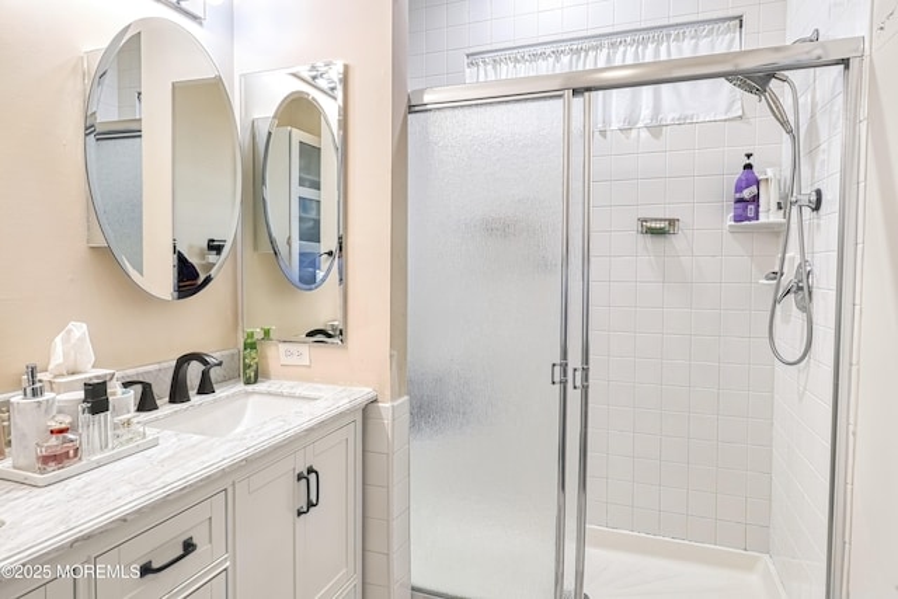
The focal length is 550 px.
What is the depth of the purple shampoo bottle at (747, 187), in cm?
240.2
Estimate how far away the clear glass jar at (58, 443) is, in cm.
109.4
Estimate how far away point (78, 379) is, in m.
1.28
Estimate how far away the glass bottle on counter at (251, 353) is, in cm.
195.2
